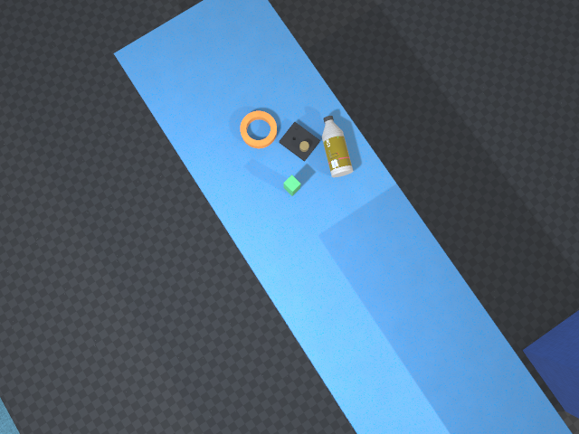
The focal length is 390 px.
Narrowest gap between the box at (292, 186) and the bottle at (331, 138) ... 4.0 in
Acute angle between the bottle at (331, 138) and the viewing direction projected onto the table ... 15°
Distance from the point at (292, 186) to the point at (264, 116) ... 10.1 in
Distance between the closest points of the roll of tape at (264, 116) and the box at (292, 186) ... 5.2 in
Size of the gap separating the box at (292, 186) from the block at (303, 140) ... 2.9 in
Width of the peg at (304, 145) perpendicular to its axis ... 1.1 in
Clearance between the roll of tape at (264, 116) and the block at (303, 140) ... 0.7 in
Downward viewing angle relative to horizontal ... 83°
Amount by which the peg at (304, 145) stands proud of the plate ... 0.7 in
